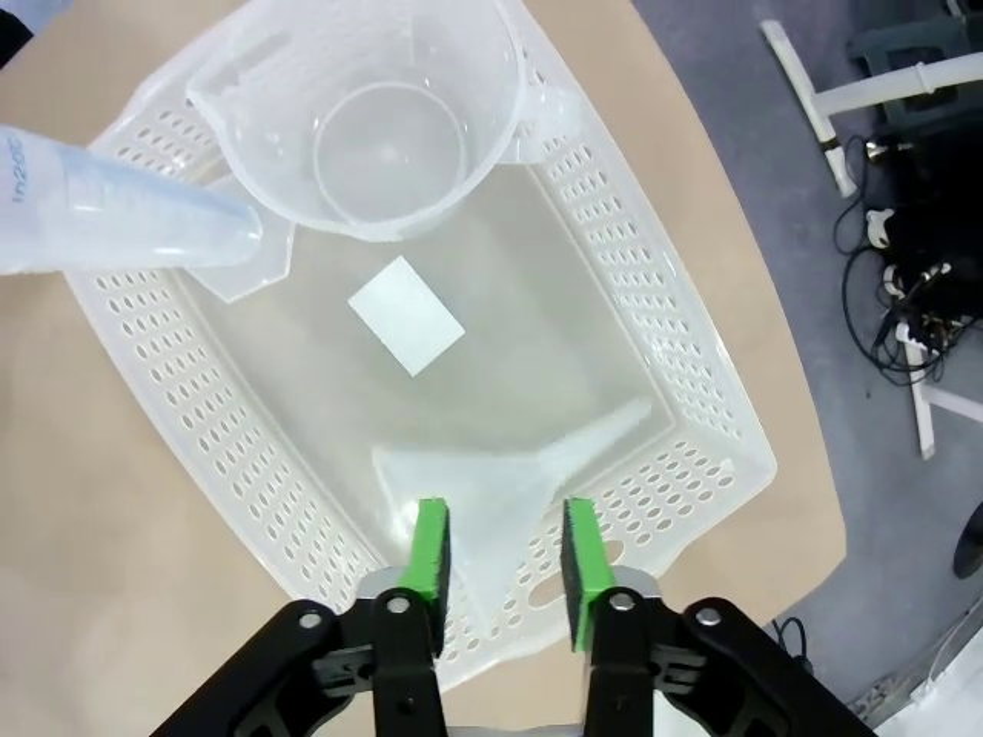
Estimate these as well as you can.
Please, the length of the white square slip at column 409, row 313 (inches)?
Roughly 2.0 inches.
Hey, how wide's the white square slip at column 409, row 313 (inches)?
Roughly 1.4 inches.
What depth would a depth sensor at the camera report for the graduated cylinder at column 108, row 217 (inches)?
Roughly 4.4 inches.
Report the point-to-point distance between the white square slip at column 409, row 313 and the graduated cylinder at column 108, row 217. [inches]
Roughly 6.7 inches.
